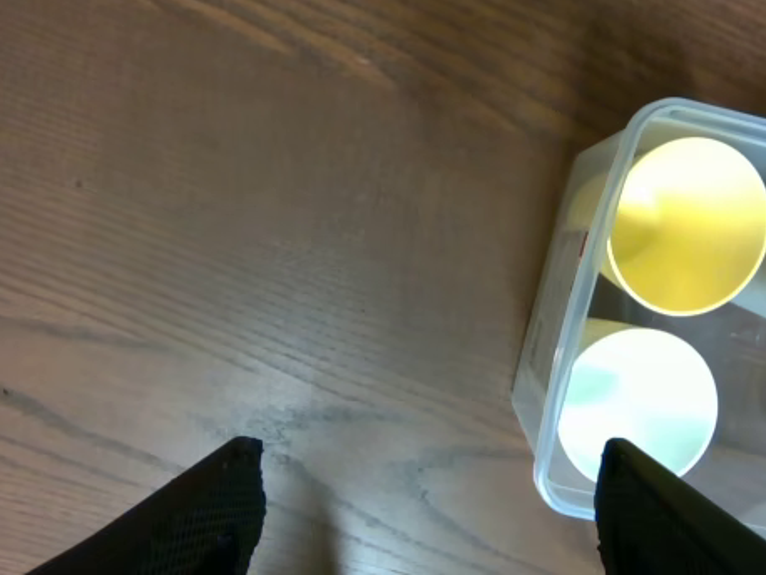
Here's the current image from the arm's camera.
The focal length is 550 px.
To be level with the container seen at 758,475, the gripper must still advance 7.4 in.
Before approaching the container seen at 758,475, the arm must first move 8.7 in to the right and 7.9 in down.
